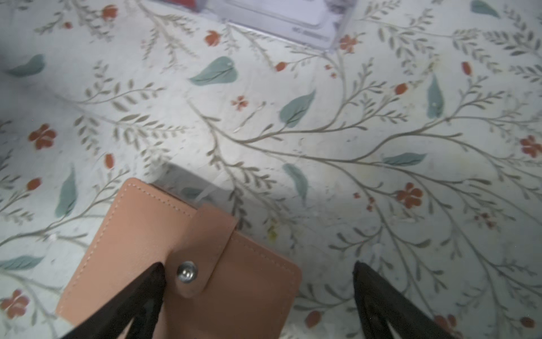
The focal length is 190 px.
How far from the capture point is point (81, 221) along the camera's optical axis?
120 mm

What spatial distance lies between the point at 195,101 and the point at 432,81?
0.544 feet

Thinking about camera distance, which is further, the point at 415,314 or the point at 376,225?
the point at 376,225

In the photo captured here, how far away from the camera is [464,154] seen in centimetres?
12.7

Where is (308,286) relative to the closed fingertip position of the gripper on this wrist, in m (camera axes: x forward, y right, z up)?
(0.022, 0.030, -0.019)

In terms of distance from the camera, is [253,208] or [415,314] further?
[253,208]

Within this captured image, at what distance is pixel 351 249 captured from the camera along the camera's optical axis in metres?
0.12

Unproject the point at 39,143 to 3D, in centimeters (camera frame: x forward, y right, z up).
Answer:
(12.6, -14.7, 1.4)

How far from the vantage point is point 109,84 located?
13.1 cm

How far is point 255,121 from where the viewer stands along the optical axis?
0.13 metres

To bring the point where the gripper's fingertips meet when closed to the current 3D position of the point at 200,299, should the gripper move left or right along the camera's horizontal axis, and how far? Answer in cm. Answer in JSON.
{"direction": "left", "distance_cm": 2.7}

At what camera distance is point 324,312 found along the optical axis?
0.11 meters

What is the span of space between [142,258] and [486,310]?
0.20 meters

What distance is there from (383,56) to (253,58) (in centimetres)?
9.3

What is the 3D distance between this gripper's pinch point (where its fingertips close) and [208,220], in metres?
0.04

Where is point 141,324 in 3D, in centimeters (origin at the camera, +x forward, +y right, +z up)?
(7.0, -4.4, -5.5)

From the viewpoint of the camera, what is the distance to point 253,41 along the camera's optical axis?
13.6 centimetres

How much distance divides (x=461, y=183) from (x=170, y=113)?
0.648ft

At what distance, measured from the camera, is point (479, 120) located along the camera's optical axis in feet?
0.42

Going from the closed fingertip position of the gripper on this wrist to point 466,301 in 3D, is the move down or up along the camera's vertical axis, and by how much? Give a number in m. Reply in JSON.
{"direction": "down", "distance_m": 0.027}

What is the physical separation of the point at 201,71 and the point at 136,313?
5.07 inches

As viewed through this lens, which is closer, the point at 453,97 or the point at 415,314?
the point at 415,314

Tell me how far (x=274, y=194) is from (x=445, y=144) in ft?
0.39

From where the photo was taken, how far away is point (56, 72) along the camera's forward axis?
13.2cm

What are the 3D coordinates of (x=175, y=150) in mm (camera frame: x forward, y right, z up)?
(126, -56, 9)
